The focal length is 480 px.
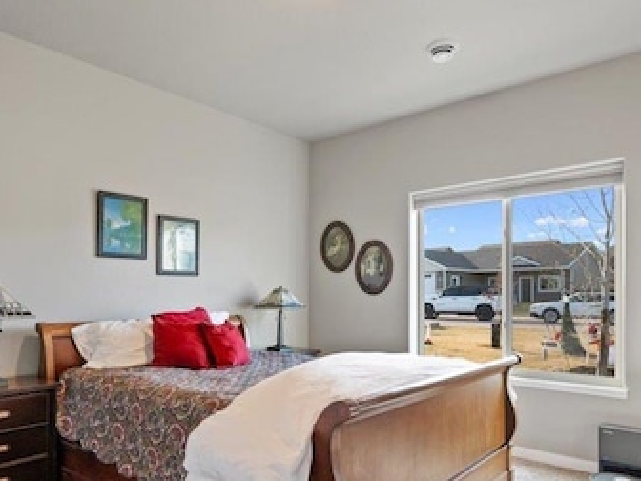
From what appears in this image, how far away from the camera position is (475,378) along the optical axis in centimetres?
243

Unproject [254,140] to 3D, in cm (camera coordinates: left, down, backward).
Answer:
(66, -92, -468)

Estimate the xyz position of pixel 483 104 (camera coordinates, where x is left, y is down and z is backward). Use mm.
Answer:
(-1255, -1042, -4102)

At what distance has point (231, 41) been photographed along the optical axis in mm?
3195

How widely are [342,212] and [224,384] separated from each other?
9.23 feet

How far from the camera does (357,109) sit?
436 centimetres

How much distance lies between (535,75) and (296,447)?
3.34 m

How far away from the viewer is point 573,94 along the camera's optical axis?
3711 mm

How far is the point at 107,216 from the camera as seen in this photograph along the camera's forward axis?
11.2 ft

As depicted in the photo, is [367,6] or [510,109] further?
[510,109]

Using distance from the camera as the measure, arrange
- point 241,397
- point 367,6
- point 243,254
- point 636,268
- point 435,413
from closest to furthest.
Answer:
point 241,397, point 435,413, point 367,6, point 636,268, point 243,254

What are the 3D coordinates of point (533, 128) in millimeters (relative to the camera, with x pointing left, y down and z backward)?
(-1543, -791, -3852)

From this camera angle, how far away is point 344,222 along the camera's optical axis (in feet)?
16.1

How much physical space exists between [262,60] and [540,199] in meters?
2.34

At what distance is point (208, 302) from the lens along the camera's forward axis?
408 centimetres

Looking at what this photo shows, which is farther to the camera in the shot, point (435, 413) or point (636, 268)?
point (636, 268)

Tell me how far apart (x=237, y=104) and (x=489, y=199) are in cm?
224

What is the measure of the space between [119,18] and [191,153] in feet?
4.32

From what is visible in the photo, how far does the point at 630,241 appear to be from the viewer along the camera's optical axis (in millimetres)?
3421

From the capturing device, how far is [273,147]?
4.88 m

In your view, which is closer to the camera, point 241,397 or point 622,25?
point 241,397

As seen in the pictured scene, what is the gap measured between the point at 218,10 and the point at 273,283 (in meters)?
2.53

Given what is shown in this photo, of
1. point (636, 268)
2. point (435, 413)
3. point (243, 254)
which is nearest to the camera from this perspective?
point (435, 413)
